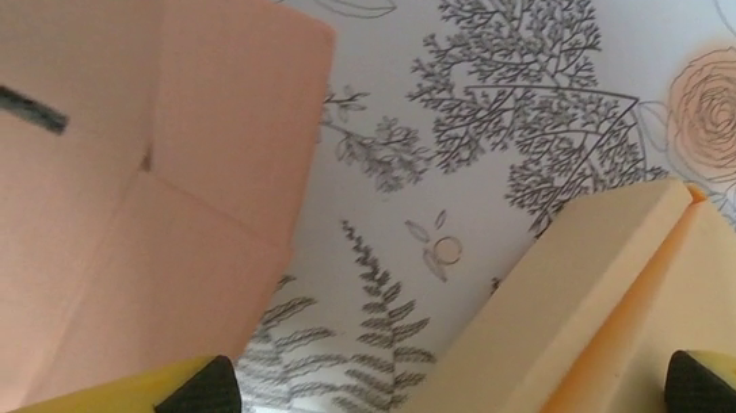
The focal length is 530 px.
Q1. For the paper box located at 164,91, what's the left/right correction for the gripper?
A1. 5.5cm to the left, roughly.

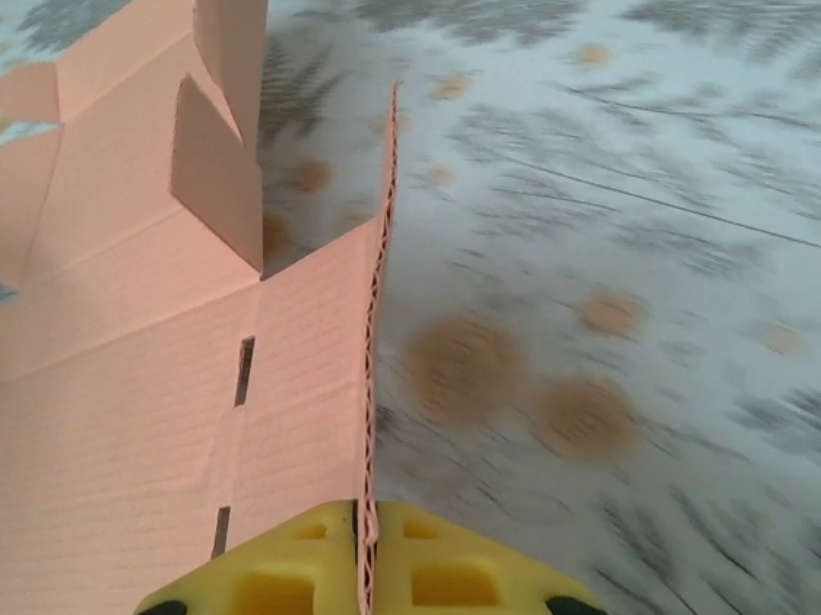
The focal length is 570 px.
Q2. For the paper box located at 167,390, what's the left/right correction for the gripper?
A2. 5.7cm to the left, roughly.

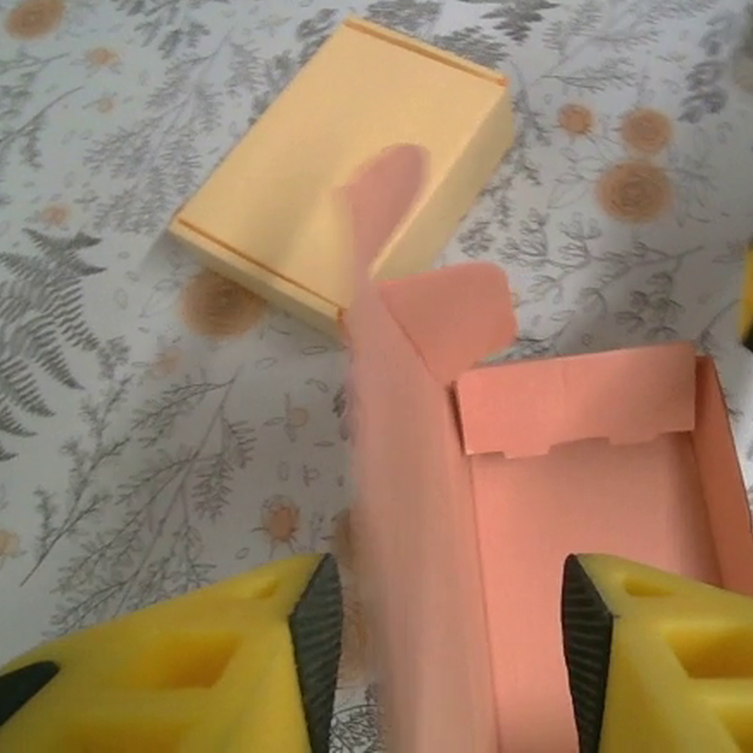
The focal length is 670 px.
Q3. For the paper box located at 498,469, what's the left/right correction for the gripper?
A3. 2.4cm to the right, roughly.

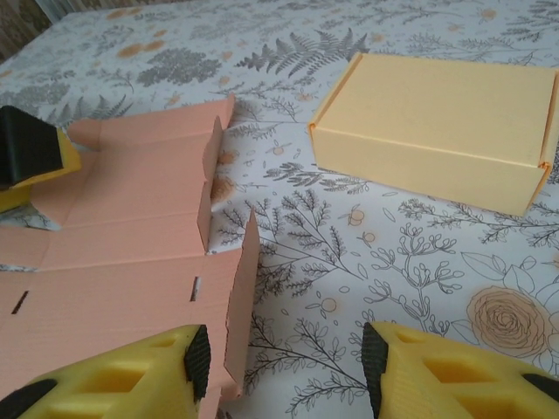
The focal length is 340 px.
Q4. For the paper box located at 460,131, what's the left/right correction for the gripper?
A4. 11.4cm to the right, roughly.

